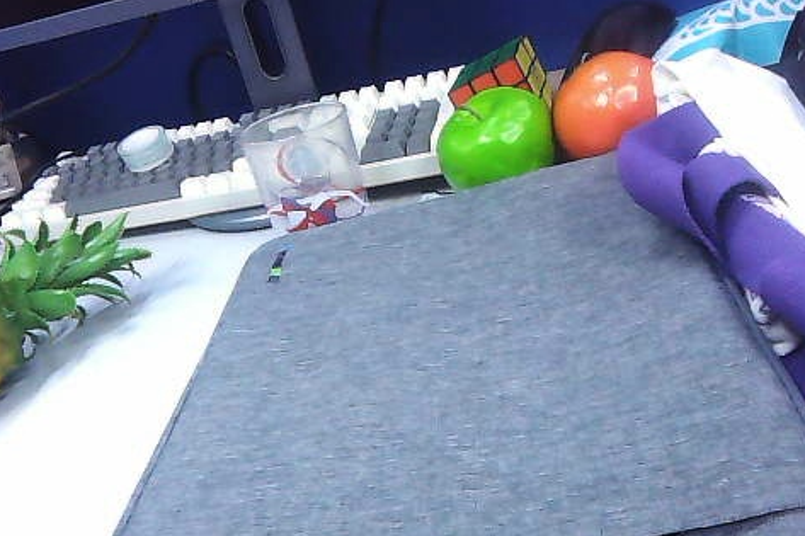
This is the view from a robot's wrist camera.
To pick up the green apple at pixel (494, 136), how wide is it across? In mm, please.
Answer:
79 millimetres
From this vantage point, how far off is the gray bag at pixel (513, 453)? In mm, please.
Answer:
309 millimetres
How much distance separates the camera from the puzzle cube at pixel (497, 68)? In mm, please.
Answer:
579 millimetres
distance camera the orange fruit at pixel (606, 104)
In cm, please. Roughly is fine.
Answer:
49 centimetres
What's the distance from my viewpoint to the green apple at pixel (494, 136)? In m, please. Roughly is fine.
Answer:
0.52 metres
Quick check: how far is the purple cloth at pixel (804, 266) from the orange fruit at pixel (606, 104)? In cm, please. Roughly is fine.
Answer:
23 centimetres
